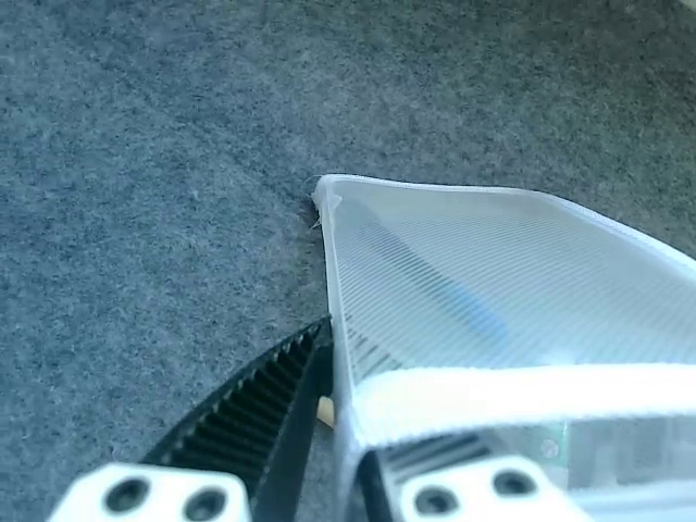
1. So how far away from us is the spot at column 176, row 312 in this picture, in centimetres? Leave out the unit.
25.3
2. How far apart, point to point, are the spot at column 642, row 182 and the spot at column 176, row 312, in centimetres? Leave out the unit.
28.8
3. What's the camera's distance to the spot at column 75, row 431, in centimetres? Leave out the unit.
23.2
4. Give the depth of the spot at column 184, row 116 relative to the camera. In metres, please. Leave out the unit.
0.282
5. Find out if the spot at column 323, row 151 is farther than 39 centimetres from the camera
No
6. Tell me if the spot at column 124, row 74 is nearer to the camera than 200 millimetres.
No
